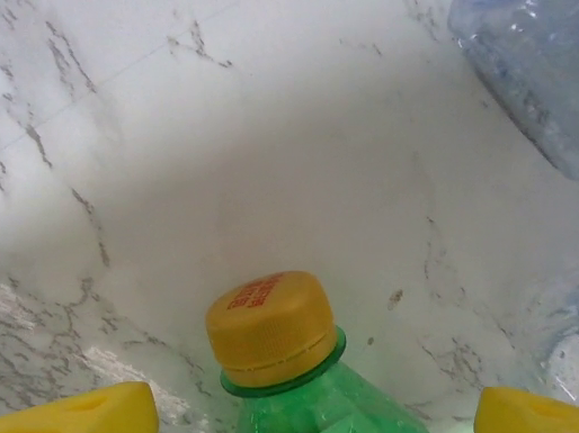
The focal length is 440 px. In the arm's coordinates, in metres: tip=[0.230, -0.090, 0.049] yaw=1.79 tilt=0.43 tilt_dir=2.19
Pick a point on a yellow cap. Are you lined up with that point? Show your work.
Yellow cap: pixel (274, 331)
Going straight down, the gripper lands at: (306, 391)
Gap right in the image ≈ -0.006 m
Gap up in the image ≈ 0.015 m
Image right, in the arm's axes = (cos(yaw), sin(yaw)) = (cos(1.79), sin(1.79)) = (-0.217, 0.976)
Image up, in the arm's axes = (-sin(yaw), cos(yaw)) = (-0.976, -0.217)
Move = gap right × image right + gap up × image up = -0.006 × (-0.217, 0.976) + 0.015 × (-0.976, -0.217) = (-0.013, -0.009) m
Goal = tip + move = (0.230, -0.090) + (-0.013, -0.009) = (0.217, -0.099) m
Distance to move = √((-0.013)² + (-0.009)²) = 0.016 m
Lined up (within 0.02 m)? 0.016 < 0.02, so yes
